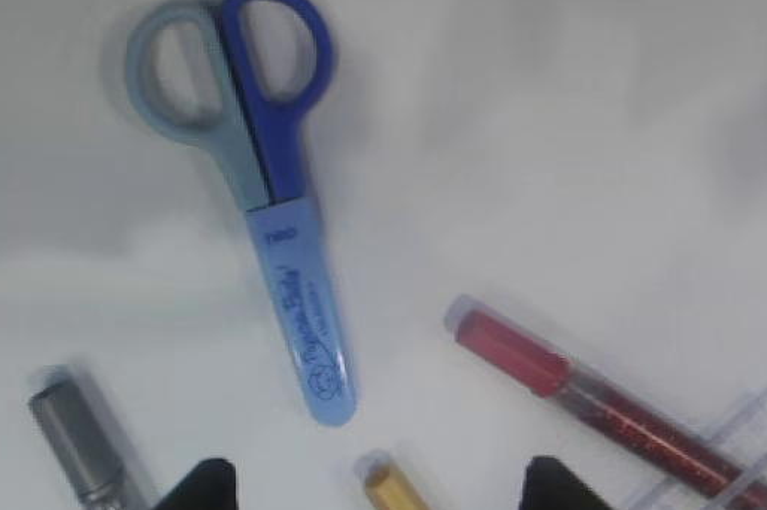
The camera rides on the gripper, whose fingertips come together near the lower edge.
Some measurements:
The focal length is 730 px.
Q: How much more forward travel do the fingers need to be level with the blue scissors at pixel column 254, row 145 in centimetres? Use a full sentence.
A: The axial distance from the jaws to the blue scissors at pixel column 254, row 145 is 9.9cm.
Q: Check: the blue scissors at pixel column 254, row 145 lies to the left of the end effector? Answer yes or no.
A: Yes
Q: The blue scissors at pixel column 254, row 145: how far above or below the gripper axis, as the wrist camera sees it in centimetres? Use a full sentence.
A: Aligning the fingers with the blue scissors at pixel column 254, row 145, as seen in the wrist camera, takes a vertical move of 4.5cm up.
